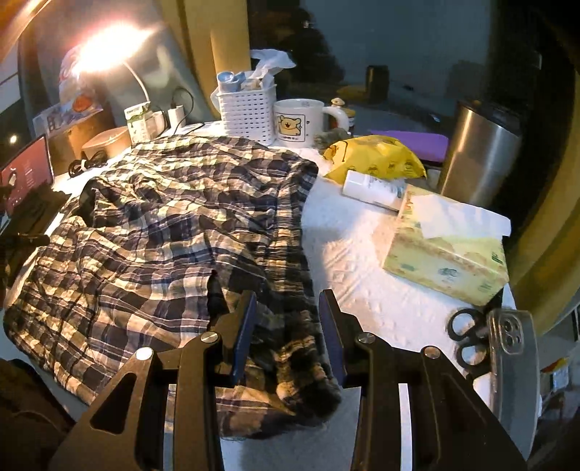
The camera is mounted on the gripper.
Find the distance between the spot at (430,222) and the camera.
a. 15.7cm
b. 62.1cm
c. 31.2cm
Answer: a
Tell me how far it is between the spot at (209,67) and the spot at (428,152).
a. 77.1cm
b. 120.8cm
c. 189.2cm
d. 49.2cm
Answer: d
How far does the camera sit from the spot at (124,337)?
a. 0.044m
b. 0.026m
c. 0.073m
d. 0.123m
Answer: d
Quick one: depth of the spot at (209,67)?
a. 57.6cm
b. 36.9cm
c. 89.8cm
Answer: b
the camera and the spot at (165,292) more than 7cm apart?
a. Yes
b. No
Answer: a
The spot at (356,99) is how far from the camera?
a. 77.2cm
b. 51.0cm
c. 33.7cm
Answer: b
